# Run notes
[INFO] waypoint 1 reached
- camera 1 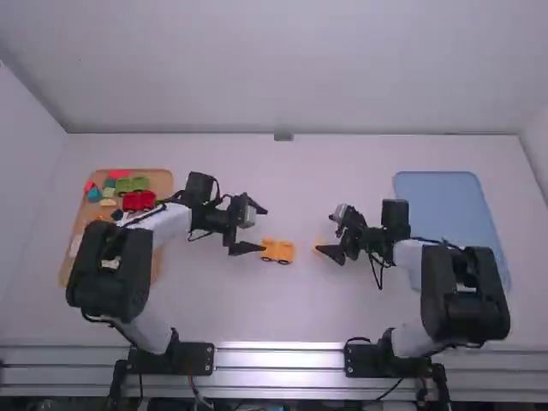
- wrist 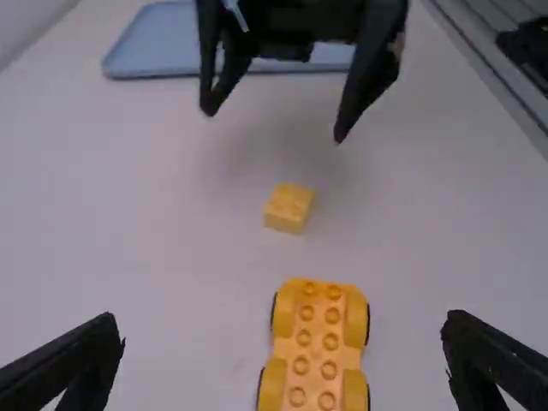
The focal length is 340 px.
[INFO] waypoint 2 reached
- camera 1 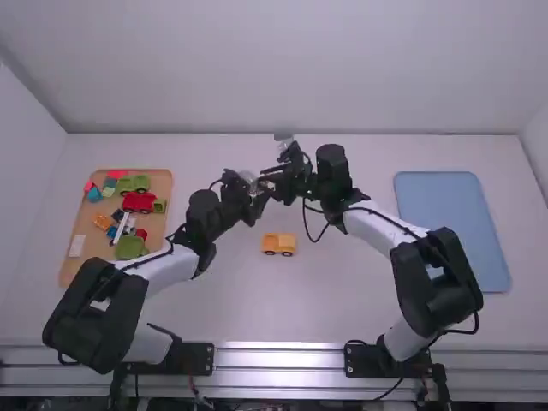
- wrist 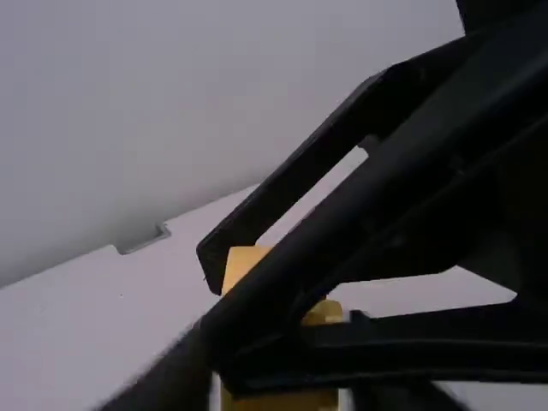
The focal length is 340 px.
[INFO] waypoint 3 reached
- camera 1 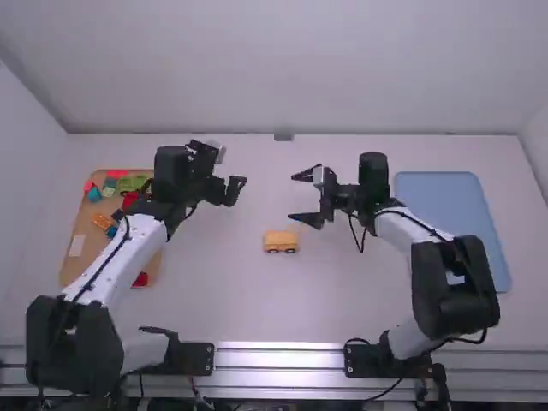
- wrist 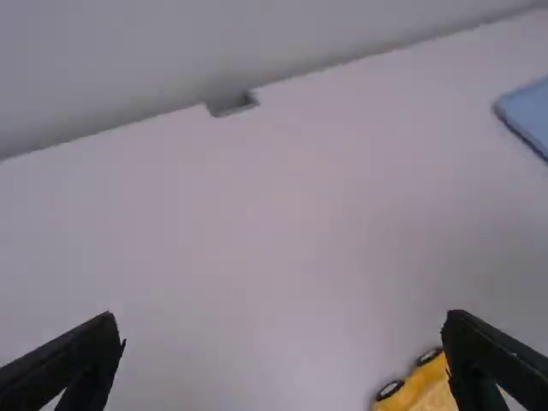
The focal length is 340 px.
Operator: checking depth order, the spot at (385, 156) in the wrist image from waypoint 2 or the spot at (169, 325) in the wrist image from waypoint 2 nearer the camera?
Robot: The nearer one is the spot at (385, 156) in the wrist image from waypoint 2.
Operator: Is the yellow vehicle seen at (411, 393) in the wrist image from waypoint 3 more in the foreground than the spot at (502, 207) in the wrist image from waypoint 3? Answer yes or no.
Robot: yes
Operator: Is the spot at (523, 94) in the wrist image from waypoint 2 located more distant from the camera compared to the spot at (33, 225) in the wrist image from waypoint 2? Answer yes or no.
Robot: no
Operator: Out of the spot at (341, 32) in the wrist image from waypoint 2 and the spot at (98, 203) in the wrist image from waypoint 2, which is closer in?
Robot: The nearer one is the spot at (98, 203) in the wrist image from waypoint 2.
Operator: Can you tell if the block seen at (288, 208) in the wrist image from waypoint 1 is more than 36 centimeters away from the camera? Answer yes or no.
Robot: no
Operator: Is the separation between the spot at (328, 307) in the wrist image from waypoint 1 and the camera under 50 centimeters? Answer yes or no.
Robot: yes
